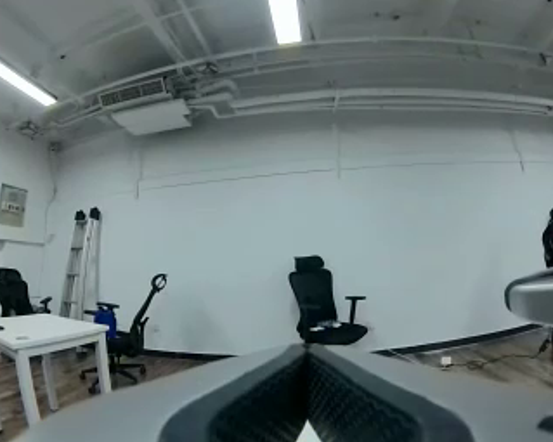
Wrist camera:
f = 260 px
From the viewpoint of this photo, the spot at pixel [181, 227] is 3.1 m away.
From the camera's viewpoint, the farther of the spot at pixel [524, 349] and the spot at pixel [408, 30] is the spot at pixel [408, 30].
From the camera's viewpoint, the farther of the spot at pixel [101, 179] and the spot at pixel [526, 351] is the spot at pixel [101, 179].
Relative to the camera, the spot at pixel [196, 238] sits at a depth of 3.1 m.
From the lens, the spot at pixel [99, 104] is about 2.8 m away.
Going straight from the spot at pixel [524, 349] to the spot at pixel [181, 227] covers 4.1 m.
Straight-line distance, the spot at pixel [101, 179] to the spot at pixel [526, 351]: 5.7 m.
